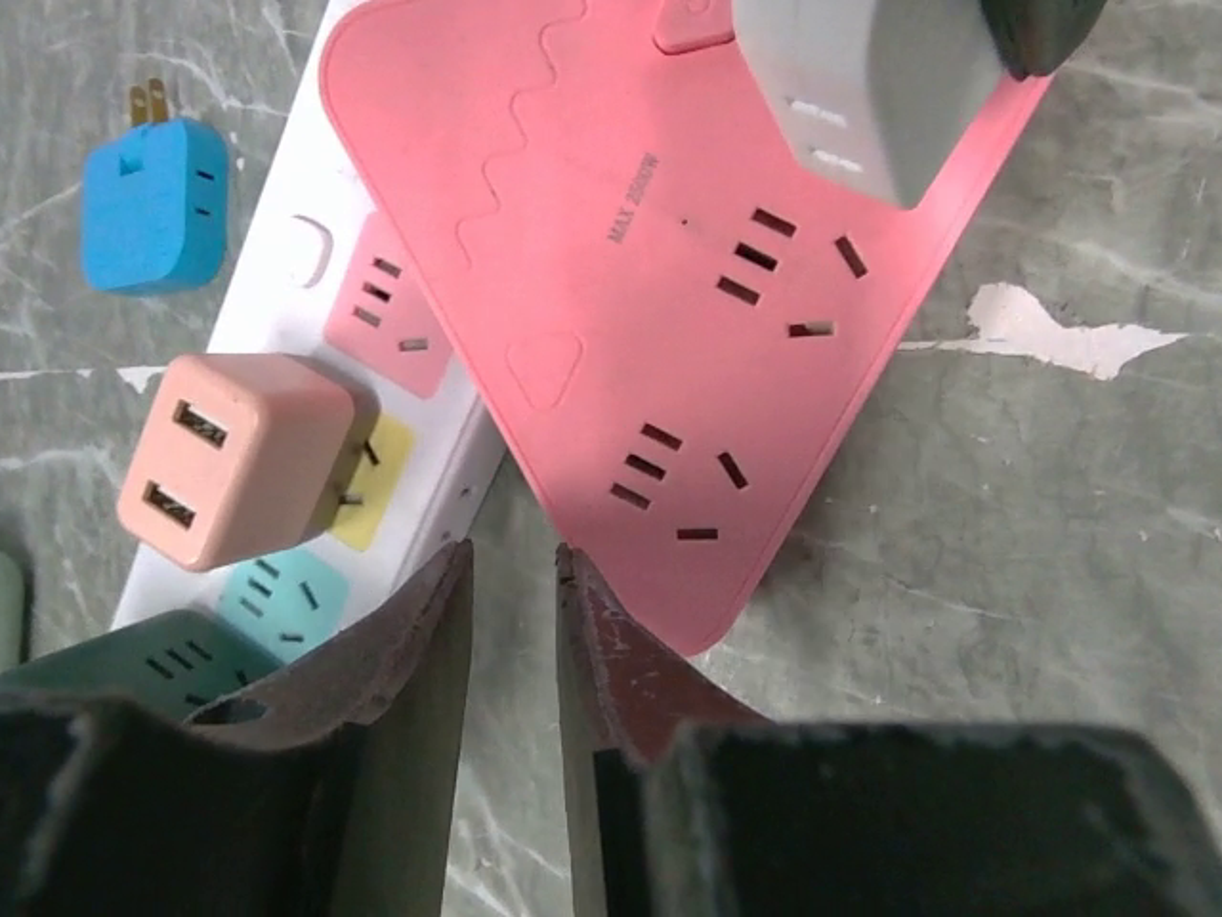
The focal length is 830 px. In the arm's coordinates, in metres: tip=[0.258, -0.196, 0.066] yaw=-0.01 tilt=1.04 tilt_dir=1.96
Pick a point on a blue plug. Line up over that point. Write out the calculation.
Blue plug: pixel (159, 172)
Where the gripper would land: (653, 545)
Offset right in the image ≈ -0.175 m
Offset up in the image ≈ 0.120 m
Image right, in the arm's axes = (cos(yaw), sin(yaw)) = (cos(-0.01), sin(-0.01)) = (1.000, -0.010)
Image up, in the arm's axes = (-sin(yaw), cos(yaw)) = (0.010, 1.000)
Move = offset right × image right + offset up × image up = -0.175 × (1.000, -0.010) + 0.120 × (0.010, 1.000) = (-0.174, 0.122) m
Goal = tip + move = (0.258, -0.196) + (-0.174, 0.122) = (0.084, -0.074) m
Distance to move = √((-0.174)² + 0.122²) = 0.213 m
Already lined up (within 0.02 m)? 0.213 ≥ 0.02, so no
